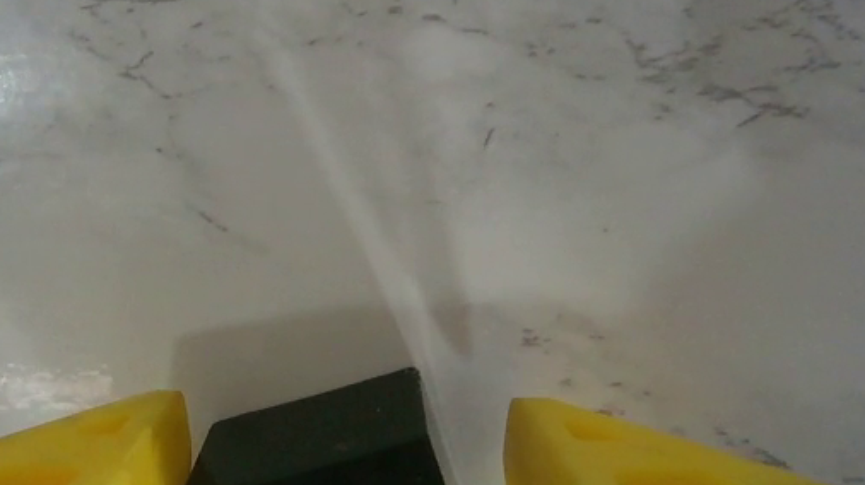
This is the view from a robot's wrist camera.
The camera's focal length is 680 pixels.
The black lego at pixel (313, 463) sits 14 mm from the gripper's fingertips.
